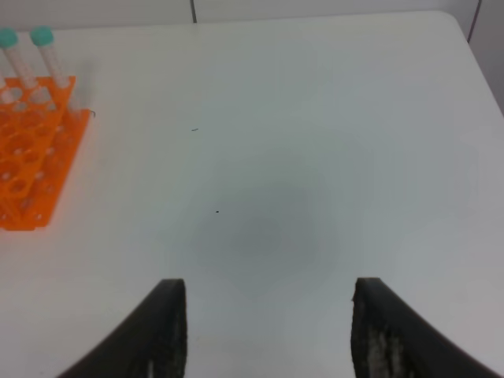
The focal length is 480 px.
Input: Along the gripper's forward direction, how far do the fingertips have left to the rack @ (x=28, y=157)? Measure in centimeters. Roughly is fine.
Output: approx. 34 centimeters
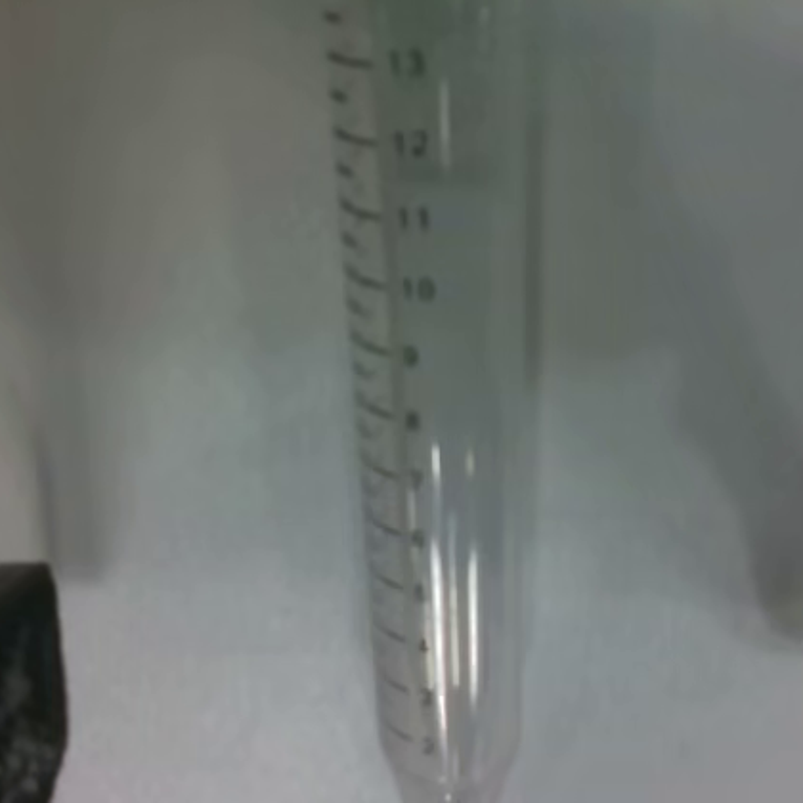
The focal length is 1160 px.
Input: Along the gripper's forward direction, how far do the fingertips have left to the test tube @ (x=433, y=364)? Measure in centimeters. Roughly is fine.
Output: approx. 1 centimeter
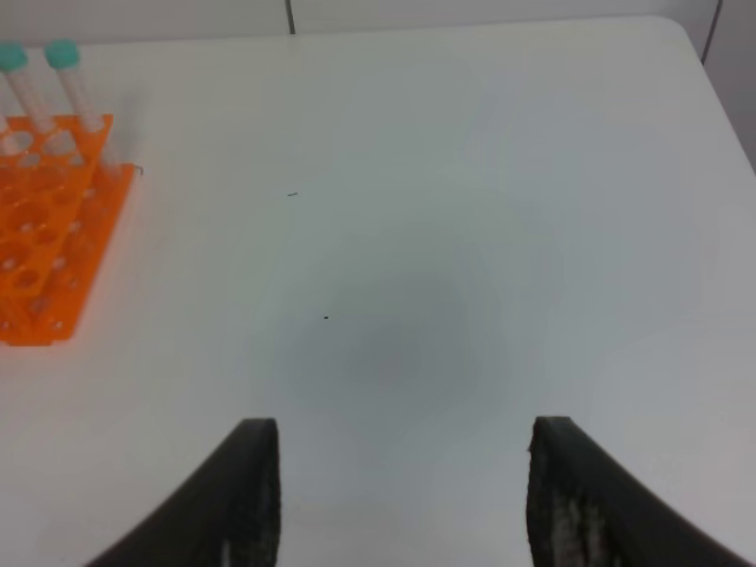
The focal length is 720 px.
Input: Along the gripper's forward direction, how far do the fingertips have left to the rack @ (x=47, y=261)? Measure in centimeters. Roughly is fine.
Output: approx. 32 centimeters
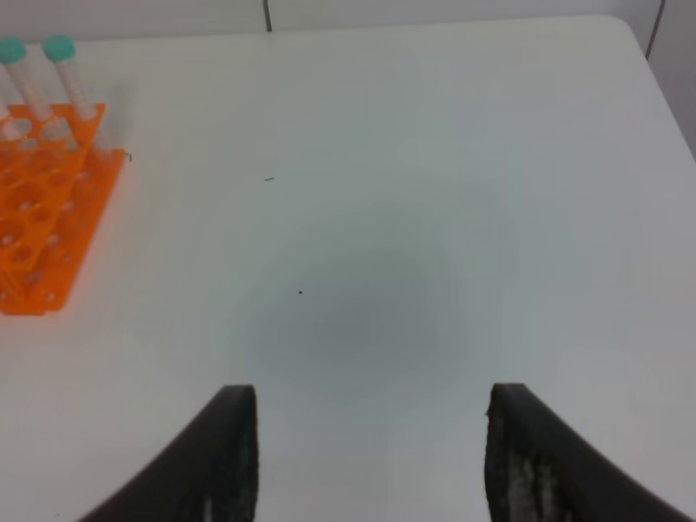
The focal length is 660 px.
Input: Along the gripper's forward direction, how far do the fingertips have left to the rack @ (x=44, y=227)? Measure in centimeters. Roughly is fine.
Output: approx. 32 centimeters
